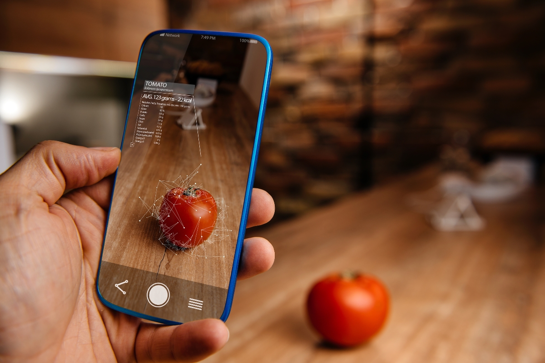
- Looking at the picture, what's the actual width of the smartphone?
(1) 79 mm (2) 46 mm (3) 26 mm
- (1) 79 mm
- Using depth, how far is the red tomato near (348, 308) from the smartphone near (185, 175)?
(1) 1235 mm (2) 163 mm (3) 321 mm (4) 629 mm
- (2) 163 mm
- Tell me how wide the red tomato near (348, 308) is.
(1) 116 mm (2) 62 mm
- (2) 62 mm
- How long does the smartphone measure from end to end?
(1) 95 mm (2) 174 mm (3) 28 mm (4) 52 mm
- (2) 174 mm
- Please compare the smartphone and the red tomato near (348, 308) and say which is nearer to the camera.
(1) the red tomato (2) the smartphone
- (2) the smartphone
